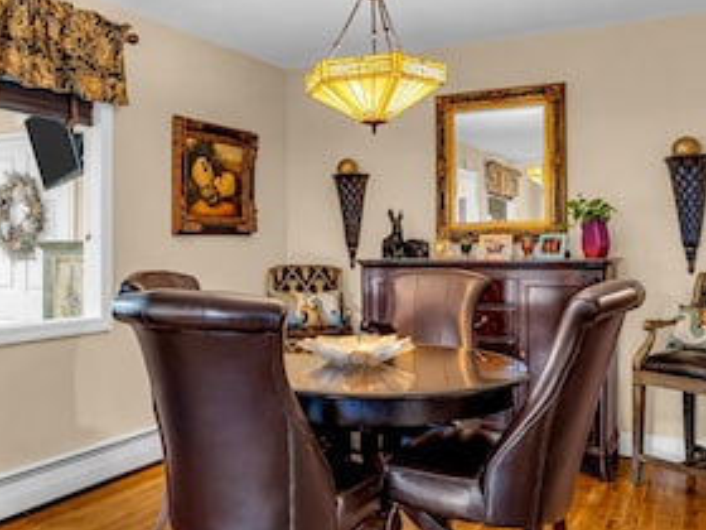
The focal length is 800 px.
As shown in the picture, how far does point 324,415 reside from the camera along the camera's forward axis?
2406 millimetres

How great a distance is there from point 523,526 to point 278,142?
3.67 metres

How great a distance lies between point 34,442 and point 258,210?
7.50 ft

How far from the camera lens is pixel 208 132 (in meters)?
4.74

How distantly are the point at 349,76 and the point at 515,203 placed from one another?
2248mm

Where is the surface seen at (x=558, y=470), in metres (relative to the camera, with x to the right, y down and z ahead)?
(0.60, 0.61, 2.51)

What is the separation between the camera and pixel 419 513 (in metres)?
2.69

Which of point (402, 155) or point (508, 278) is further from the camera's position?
point (402, 155)

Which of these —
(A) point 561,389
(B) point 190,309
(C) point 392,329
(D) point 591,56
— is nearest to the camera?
(B) point 190,309

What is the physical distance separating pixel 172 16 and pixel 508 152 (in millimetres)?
2195

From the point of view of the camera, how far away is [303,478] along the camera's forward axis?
215 centimetres

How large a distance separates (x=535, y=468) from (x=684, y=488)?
209 cm

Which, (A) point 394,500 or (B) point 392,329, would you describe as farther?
(B) point 392,329

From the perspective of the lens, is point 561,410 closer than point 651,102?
Yes

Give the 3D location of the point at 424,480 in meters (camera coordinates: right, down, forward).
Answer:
(0.21, 0.66, 2.53)

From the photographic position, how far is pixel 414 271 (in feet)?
14.8

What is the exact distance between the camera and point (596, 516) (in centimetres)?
374

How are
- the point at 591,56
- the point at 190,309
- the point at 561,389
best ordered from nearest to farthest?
1. the point at 190,309
2. the point at 561,389
3. the point at 591,56

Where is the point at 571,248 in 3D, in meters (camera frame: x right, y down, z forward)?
(1.23, -0.10, 4.86)

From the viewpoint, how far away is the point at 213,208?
4793 mm

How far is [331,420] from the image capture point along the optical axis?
241 cm

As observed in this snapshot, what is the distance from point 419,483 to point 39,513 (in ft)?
6.28

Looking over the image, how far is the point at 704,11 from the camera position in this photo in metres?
4.58
